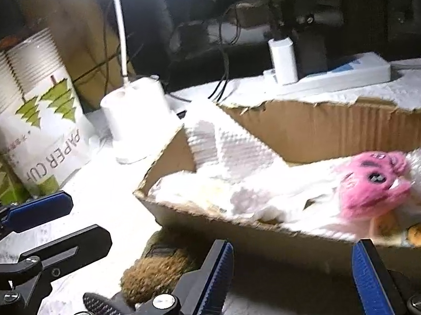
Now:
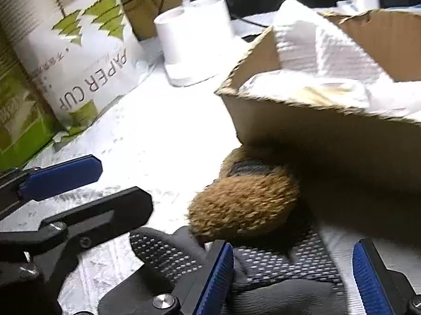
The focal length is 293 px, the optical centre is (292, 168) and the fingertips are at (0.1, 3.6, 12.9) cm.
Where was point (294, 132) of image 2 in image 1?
[189, 225]
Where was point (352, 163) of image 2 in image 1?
[235, 247]
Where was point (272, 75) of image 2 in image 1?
[174, 177]
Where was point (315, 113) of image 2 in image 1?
[192, 217]
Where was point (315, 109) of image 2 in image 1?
[192, 215]
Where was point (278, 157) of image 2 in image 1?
[181, 241]
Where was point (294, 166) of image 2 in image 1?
[190, 249]
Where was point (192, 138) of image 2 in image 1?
[131, 216]
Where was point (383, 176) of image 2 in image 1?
[260, 255]
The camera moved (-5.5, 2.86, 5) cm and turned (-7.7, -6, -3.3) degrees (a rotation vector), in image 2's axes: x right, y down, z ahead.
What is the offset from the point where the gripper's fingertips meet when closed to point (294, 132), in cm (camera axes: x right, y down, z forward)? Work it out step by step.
Match in image 1: (189, 225)
Lens distortion: too large to triangulate
Depth ≈ 15.5 cm
Right of the camera = (x - centre x) · depth / focal length = (294 - 292) · 15.5 / 293 = 0.1 cm
Down from the camera = (y - centre y) · depth / focal length = (132 - 168) · 15.5 / 293 = -1.9 cm
From the fingertips = (right, down, depth) - fingertips = (0.1, -1.9, 15.5) - (0.1, 3.6, 12.9) = (0.0, -5.5, 2.6) cm
Between the fingers? no
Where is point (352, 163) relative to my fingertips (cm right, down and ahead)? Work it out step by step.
Match in image 1: (235, 247)
Lens distortion: small
With the camera's turn undone = (235, 247) rotated by (7.7, 6, 3.3) degrees = (264, 203)
Parallax in x = 264 - 352 = -88 px
Pixels from centre = 264 - 292 = -28 px
Depth = (focal length · move right - pixels from centre · move ahead) / parallax = (293 · (-5.5) - (-28) · 5) / (-88) = (-1611.5 - (-140)) / (-88) = -1471.5 / (-88) = 16.7 cm
Right of the camera = (x - centre x) · depth / focal length = (352 - 292) · 16.7 / 293 = 3.4 cm
Down from the camera = (y - centre y) · depth / focal length = (163 - 168) · 16.7 / 293 = -0.3 cm
From the fingertips = (right, down, depth) - fingertips = (3.4, -0.3, 16.7) - (0.1, 3.6, 12.9) = (3.3, -3.9, 3.8) cm
Between the fingers? no
